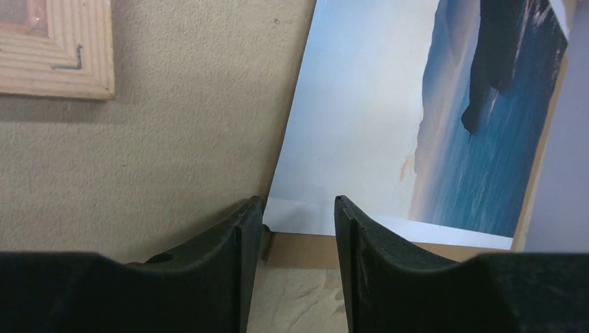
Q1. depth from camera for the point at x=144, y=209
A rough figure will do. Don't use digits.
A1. Twelve centimetres.

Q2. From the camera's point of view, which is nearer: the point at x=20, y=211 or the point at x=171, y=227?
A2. The point at x=20, y=211.

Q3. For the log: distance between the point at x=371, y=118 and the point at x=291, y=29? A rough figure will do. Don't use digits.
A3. Eight centimetres.

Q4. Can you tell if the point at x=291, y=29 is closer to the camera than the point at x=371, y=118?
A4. Yes.

